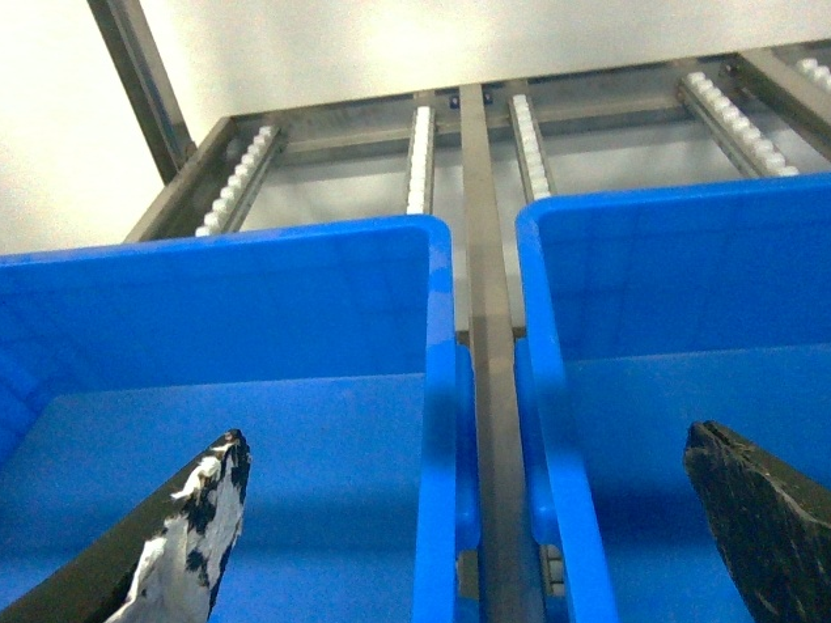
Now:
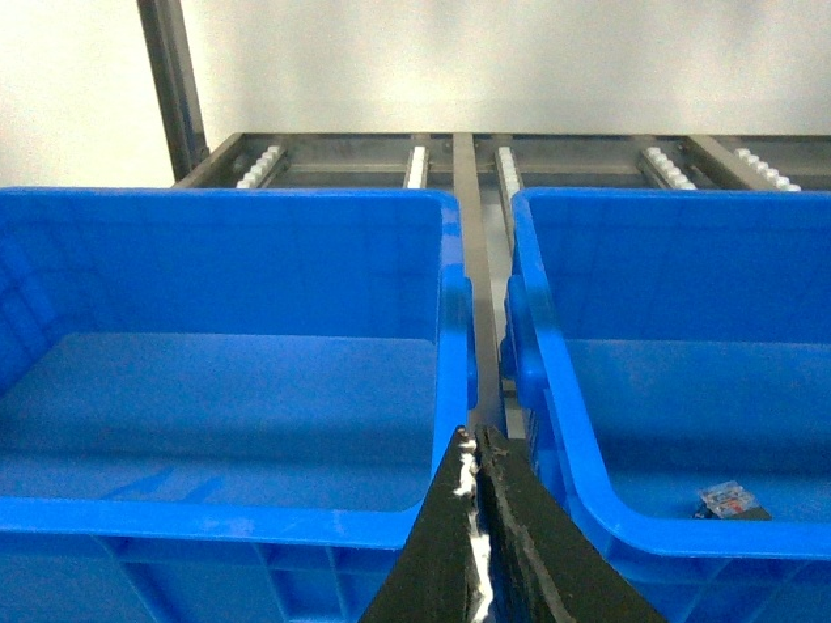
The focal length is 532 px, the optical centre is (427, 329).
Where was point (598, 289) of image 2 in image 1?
[635, 304]
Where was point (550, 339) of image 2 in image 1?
[563, 470]
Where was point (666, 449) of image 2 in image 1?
hidden
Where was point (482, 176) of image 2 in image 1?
[495, 132]
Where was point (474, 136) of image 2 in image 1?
[484, 87]
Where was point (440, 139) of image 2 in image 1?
[446, 94]
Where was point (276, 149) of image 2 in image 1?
[268, 131]
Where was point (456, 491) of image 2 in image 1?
on the gripper
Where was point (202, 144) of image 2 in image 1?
[185, 139]
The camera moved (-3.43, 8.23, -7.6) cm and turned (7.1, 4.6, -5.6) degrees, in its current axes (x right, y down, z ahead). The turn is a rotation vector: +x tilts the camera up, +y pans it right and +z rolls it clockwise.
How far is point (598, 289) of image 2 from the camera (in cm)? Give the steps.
Same point in image 1: (635, 304)
Lens distortion: small
Corrected for the turn = (635, 304) rotated by (-7.1, -4.6, 5.6) degrees = (586, 388)
Shift in y = 388 - 289 = 99 px
Pixels from centre = 388 - 329 = 59 px
Depth = (focal length * move down - pixels from centre * move ahead) / shift = (532 * 8.23 - 59 * (-7.6)) / 99 = (4378.36 - (-448.4)) / 99 = 4826.76 / 99 = 48.8 cm
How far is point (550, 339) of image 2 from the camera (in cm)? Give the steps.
Same point in image 1: (563, 470)
Lens distortion: small
Corrected for the turn = (563, 470) rotated by (-7.1, -4.6, 5.6) degrees = (505, 551)
Shift in y = 551 - 339 = 212 px
Pixels from centre = 551 - 329 = 222 px
Depth = (focal length * move down - pixels from centre * move ahead) / shift = (532 * 8.23 - 222 * (-7.6)) / 212 = (4378.36 - (-1687.2)) / 212 = 6065.56 / 212 = 28.6 cm
